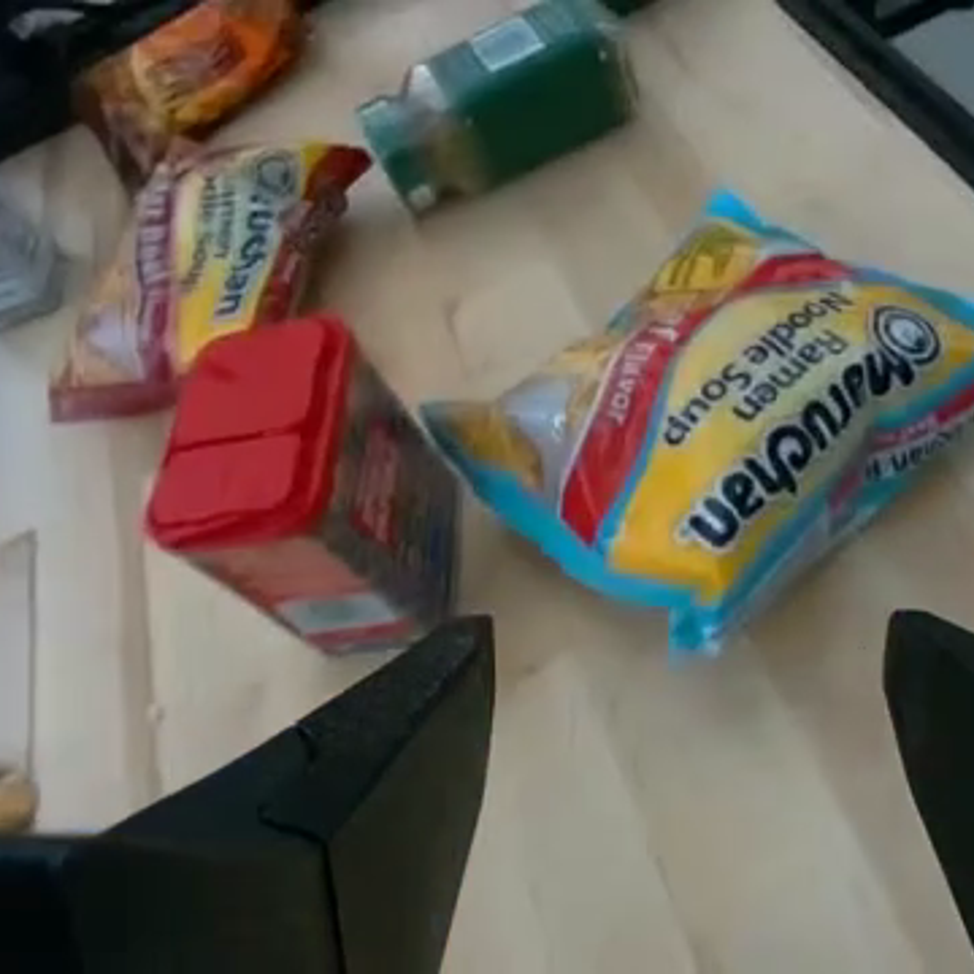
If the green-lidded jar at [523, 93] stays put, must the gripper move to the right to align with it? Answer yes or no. No
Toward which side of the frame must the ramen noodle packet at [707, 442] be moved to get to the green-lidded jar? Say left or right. Left
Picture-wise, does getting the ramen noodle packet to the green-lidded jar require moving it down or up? Up
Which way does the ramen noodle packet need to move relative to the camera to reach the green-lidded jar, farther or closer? Farther
